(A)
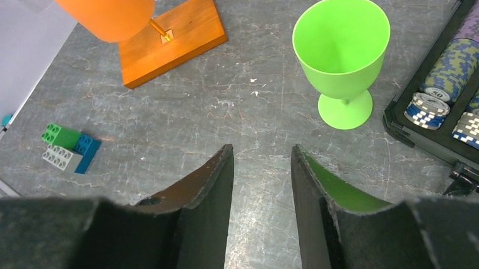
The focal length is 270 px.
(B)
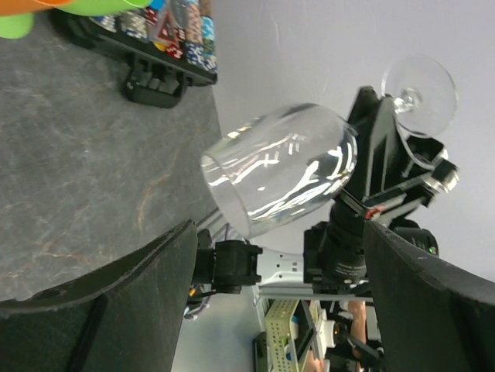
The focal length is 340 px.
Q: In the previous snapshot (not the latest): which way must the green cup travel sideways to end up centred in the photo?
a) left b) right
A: a
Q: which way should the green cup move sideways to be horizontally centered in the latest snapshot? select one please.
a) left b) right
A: b
